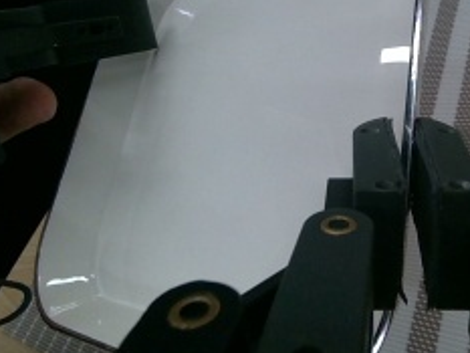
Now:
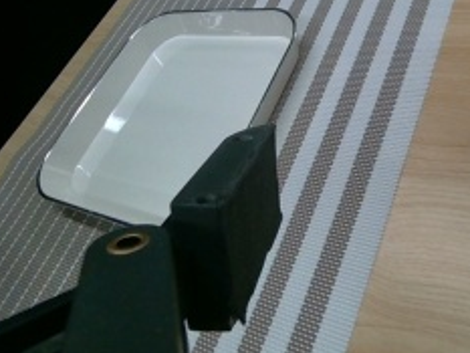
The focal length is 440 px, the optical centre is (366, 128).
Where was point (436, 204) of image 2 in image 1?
out of view
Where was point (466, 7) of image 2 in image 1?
out of view
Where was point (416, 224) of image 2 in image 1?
out of view
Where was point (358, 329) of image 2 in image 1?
out of view
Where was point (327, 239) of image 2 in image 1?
out of view
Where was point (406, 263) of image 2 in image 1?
out of view
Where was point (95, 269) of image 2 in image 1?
on the gripper
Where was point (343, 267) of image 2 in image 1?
out of view
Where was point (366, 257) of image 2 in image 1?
out of view
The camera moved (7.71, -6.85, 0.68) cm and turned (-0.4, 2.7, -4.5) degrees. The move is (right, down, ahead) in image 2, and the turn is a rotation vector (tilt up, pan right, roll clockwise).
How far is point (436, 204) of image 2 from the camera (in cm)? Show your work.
In image 1: out of view, so can't triangulate
Depth ≈ 19.0 cm
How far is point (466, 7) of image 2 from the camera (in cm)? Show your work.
In image 1: out of view, so can't triangulate
Depth ≈ 24.6 cm
